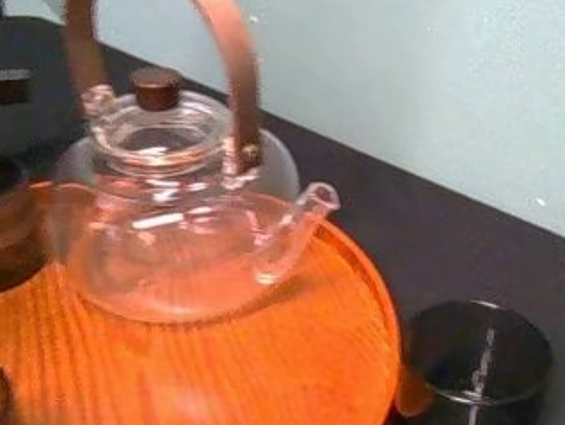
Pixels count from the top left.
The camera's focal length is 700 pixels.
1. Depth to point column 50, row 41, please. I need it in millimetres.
852
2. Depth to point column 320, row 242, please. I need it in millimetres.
457
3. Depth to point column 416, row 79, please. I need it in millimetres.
524
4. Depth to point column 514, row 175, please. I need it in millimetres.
487
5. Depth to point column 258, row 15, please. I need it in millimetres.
632
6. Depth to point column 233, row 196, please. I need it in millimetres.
366
